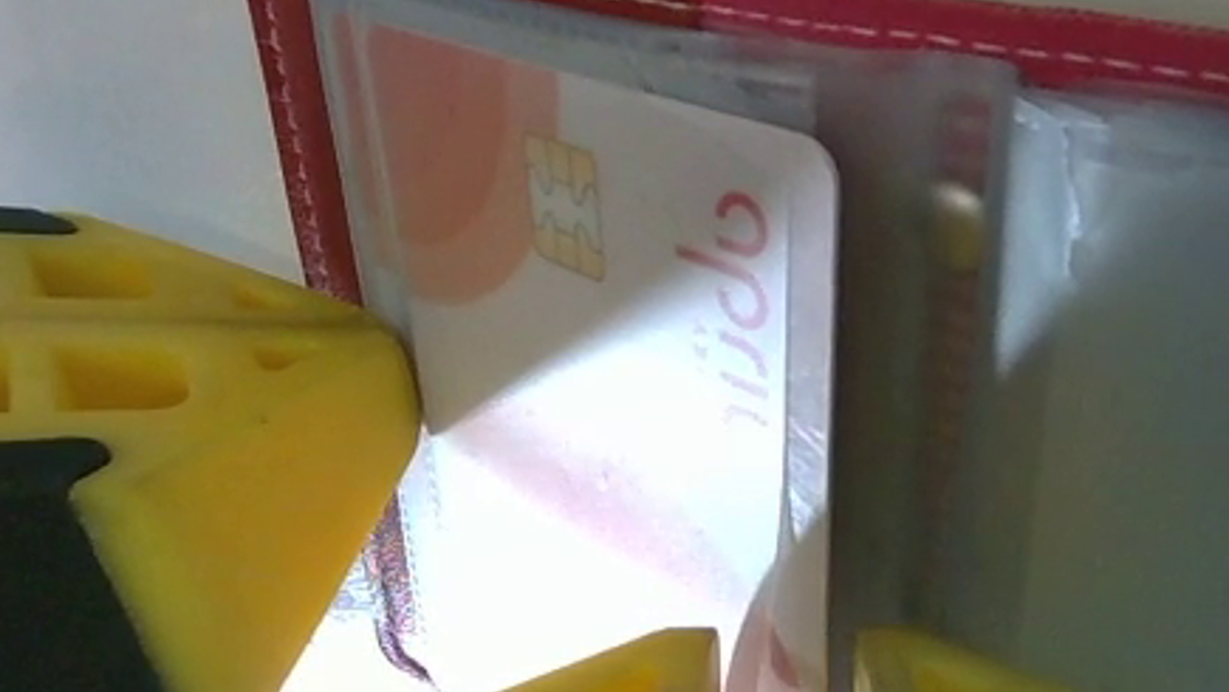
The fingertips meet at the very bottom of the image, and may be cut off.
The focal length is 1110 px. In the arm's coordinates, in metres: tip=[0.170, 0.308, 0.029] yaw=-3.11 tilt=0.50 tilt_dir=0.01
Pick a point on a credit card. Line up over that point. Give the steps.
Credit card: pixel (662, 343)
Going straight down, the gripper lands at: (807, 654)
Gap right in the picture ≈ -0.015 m
Gap up in the picture ≈ 0.025 m
Picture right, in the arm's axes = (cos(yaw), sin(yaw)) = (cos(-3.11), sin(-3.11)) = (-1.000, -0.032)
Picture up, in the arm's axes = (-sin(yaw), cos(yaw)) = (0.032, -1.000)
Move = gap right × picture right + gap up × picture up = -0.015 × (-1.000, -0.032) + 0.025 × (0.032, -1.000) = (0.016, -0.025) m
Goal = tip + move = (0.170, 0.308) + (0.016, -0.025) = (0.186, 0.283) m
Length of the move = √(0.016² + (-0.025)²) = 0.030 m
Lined up before the move (within 0.02 m)? 0.030 ≥ 0.02, so no
